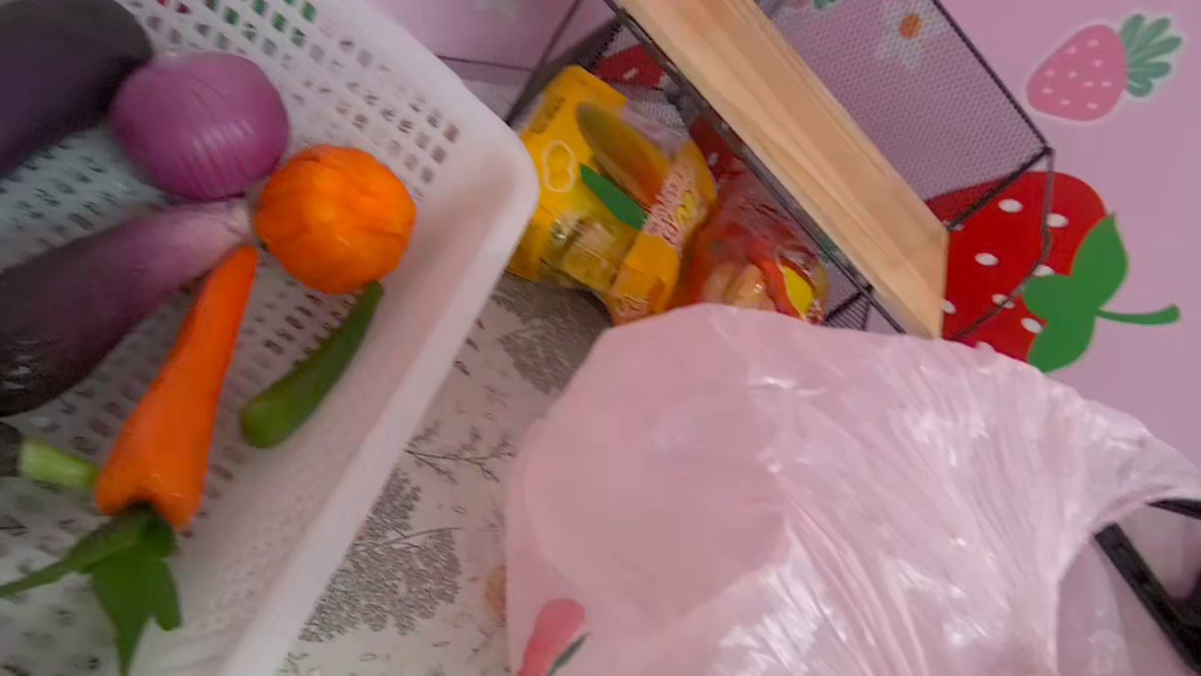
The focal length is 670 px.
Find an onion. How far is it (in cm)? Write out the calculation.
Pixel: (202, 132)
Edge pixels: (134, 164), (271, 81)
Apparent size = √((271 − 134)² + (164 − 81)²) = 160 px
Actual size ≈ 7.0 cm
Depth = focal length × actual size ÷ apparent size = 670 × 7.0 ÷ 160 = 29.3 cm
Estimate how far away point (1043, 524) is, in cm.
20.7
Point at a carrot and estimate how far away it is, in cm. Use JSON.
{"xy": [155, 467], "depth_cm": 25.9}
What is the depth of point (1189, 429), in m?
0.521
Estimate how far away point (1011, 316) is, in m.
0.585
